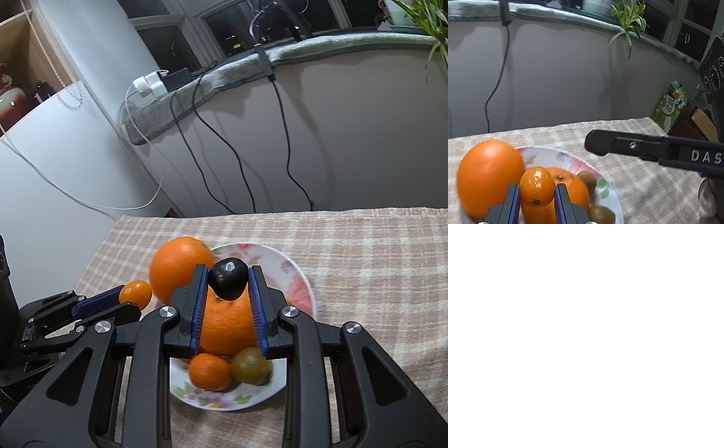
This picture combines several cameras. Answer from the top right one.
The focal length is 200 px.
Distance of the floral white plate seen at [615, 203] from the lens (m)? 0.216 m.
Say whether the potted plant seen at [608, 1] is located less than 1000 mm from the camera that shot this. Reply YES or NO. YES
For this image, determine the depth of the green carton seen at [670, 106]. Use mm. The green carton seen at [670, 106] sits about 850 mm away.
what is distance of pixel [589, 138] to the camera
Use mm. The depth is 170 mm.
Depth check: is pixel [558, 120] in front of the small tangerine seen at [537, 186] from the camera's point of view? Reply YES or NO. NO
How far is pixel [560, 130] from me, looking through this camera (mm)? 353 mm from the camera.
